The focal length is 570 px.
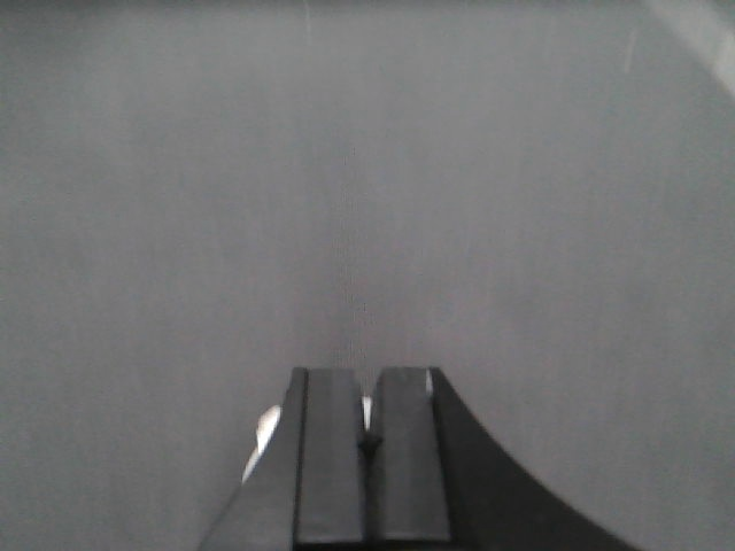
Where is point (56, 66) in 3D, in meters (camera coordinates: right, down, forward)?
(-0.381, -0.236, 0.709)

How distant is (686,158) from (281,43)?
0.502m

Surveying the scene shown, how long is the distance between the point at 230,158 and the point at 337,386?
50.0cm

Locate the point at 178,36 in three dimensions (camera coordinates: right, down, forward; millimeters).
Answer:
(-251, -296, 767)

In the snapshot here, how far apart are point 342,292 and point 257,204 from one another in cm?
13.5

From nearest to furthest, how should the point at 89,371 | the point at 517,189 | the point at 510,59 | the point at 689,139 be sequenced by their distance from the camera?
1. the point at 89,371
2. the point at 517,189
3. the point at 689,139
4. the point at 510,59

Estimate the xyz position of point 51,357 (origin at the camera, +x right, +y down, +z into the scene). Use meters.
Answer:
(-0.216, 0.069, 0.395)

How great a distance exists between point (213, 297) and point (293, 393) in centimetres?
34.7

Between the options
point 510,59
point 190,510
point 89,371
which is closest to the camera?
point 190,510

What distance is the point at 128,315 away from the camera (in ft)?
1.395

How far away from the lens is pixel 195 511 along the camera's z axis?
1.057ft

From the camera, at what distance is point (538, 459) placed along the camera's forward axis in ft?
1.123

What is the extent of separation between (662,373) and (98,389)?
375 mm

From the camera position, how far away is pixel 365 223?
0.503m

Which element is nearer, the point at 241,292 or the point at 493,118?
the point at 241,292

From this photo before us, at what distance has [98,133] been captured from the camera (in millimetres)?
604

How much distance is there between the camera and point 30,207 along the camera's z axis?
518 mm

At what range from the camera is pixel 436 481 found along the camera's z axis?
8.7cm

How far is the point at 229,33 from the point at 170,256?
16.75 inches

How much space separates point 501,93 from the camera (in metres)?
0.663

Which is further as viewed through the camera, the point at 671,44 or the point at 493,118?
the point at 671,44

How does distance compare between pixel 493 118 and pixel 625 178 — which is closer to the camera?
pixel 625 178

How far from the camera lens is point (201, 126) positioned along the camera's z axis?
616mm
